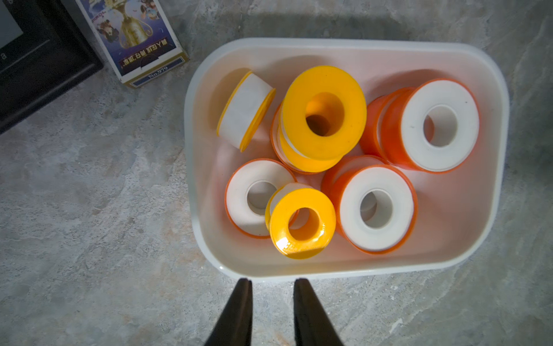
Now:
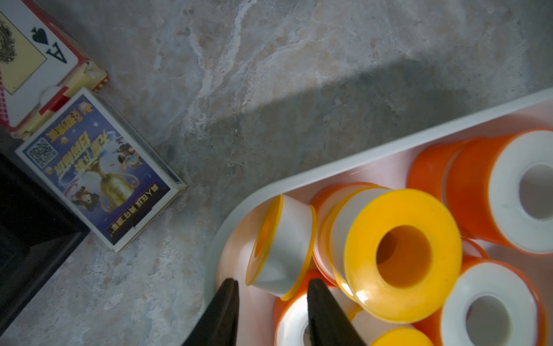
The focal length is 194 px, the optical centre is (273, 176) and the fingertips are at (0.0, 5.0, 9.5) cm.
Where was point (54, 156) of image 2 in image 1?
out of view
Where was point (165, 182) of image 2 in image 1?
[173, 40]
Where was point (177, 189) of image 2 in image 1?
[181, 50]
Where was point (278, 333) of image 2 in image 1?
[230, 182]
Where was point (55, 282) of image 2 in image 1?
[66, 99]
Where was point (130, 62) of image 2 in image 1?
out of view
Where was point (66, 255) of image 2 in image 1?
[80, 79]
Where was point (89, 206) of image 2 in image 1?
[109, 37]
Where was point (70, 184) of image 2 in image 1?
[98, 14]
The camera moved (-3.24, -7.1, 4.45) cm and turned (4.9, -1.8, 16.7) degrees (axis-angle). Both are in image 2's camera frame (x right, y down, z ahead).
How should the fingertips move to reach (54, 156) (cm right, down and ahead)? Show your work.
In image 1: out of view, so can't triangulate
Estimated depth ≈ 13.0 cm
Right of the camera = (x − centre x) × depth / focal length = (54 − 273) × 13.0 / 194 = -14.7 cm
Down from the camera = (y − centre y) × depth / focal length = (156 − 176) × 13.0 / 194 = -1.3 cm
From the fingertips = (right, down, depth) − fingertips = (-14.7, -1.3, 13.0) − (0.0, 5.0, 9.5) = (-14.7, -6.3, 3.5) cm
Between the fingers? no
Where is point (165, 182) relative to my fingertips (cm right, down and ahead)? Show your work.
In image 1: (173, 40)
Lens distortion: small, but non-square pixels can throw off triangulation
Estimated depth ≈ 13.4 cm
Right of the camera = (x − centre x) × depth / focal length = (165 − 273) × 13.4 / 194 = -7.5 cm
Down from the camera = (y − centre y) × depth / focal length = (182 − 176) × 13.4 / 194 = 0.4 cm
From the fingertips = (right, down, depth) − fingertips = (-7.5, 0.4, 13.4) − (0.0, 5.0, 9.5) = (-7.5, -4.6, 3.9) cm
Between the fingers? no
